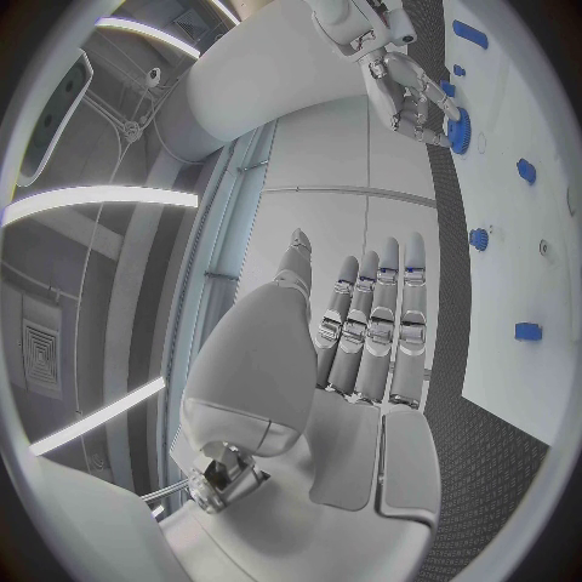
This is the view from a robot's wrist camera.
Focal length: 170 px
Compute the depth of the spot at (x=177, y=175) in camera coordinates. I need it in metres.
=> 1.616 metres.
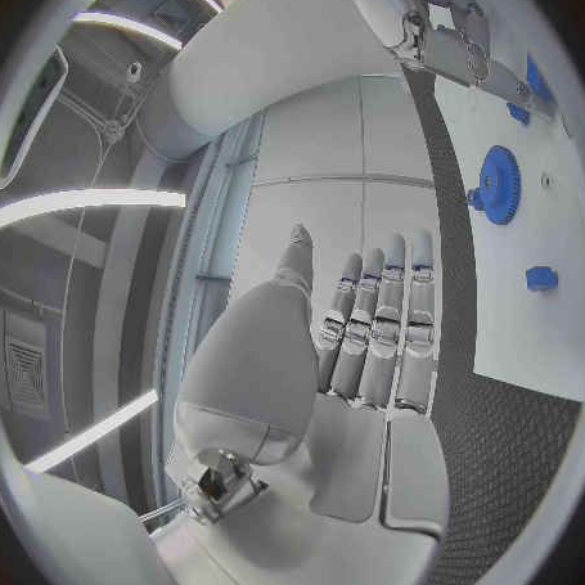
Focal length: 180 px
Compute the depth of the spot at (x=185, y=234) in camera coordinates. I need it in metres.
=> 1.553 metres.
